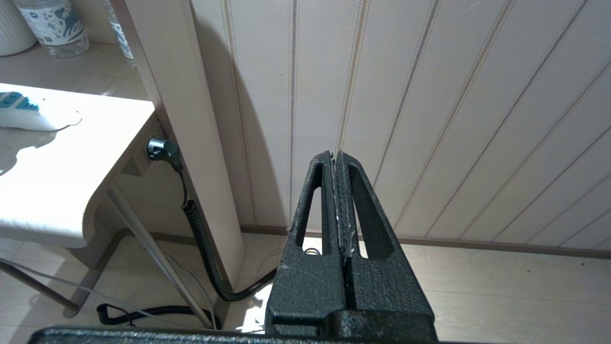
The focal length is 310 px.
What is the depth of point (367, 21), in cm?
49.4
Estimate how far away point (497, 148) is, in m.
0.667
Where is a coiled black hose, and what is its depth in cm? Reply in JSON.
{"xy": [232, 296], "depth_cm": 89.6}
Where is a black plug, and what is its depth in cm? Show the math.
Pixel: (162, 148)
Edges: (148, 144), (179, 159)
Size in the image = √((179 - 148)² + (159 - 144)²) = 34 px
Actual size ≈ 4.9 cm
Depth = focal length · actual size / size in the image = 310 · 4.9 / 34 = 44.7 cm
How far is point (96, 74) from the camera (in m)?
0.480
